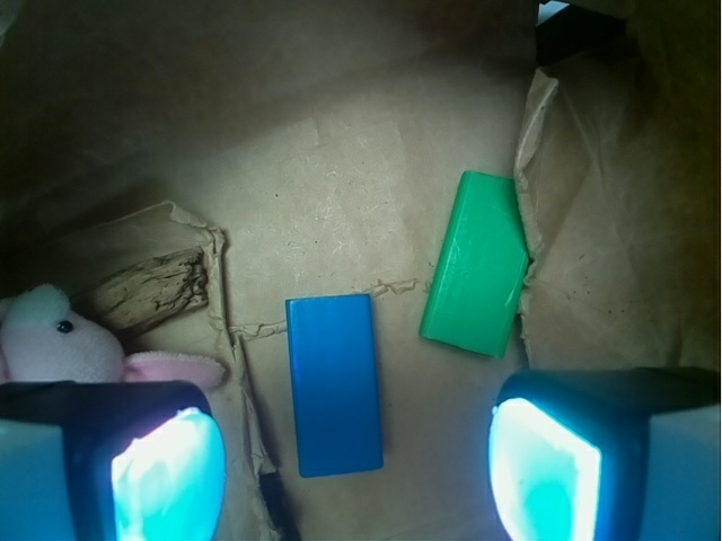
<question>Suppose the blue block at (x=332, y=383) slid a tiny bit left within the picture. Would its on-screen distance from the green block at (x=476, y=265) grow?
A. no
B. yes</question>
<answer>B</answer>
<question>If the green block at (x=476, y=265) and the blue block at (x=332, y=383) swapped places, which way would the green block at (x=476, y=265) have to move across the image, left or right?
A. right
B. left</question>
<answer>B</answer>
